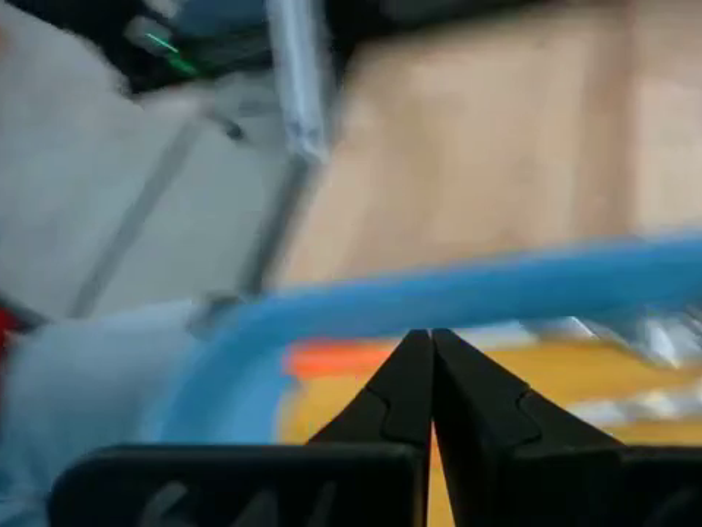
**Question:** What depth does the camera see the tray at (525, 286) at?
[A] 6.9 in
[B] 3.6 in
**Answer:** [A]

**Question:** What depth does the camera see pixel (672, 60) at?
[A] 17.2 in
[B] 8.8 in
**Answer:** [B]

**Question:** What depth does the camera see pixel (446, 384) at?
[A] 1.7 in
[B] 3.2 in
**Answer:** [B]

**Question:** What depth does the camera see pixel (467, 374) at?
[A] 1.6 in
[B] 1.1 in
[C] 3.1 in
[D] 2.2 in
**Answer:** [C]

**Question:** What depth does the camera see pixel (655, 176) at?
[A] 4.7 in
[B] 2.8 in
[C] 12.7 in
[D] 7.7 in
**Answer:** [D]

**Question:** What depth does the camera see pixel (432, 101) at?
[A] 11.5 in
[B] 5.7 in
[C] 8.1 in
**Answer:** [A]

